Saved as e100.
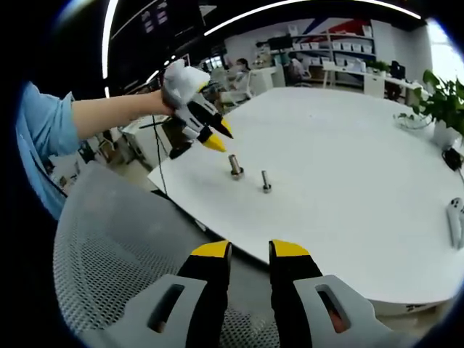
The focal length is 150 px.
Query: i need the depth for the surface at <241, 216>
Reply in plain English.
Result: Around 13in.
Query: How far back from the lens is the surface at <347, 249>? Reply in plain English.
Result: About 7in.
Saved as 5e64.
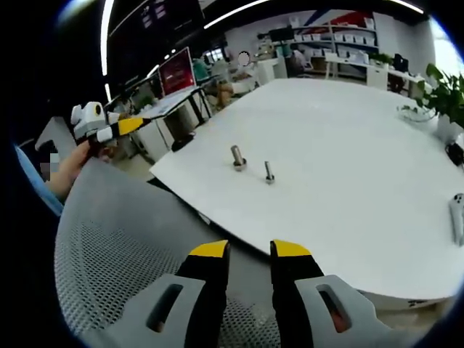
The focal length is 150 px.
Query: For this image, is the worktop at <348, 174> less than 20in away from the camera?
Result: yes
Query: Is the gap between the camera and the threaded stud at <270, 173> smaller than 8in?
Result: no
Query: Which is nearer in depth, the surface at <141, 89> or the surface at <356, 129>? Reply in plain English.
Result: The surface at <356, 129> sits closer.
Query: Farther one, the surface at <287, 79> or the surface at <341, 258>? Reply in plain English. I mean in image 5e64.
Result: The surface at <287, 79>, it's more distant.
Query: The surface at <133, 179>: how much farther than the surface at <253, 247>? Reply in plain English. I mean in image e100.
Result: Looks like 97in.
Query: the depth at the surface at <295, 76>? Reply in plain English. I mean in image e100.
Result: That's 146in.
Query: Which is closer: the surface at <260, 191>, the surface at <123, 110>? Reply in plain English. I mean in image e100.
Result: The surface at <123, 110> is nearer.
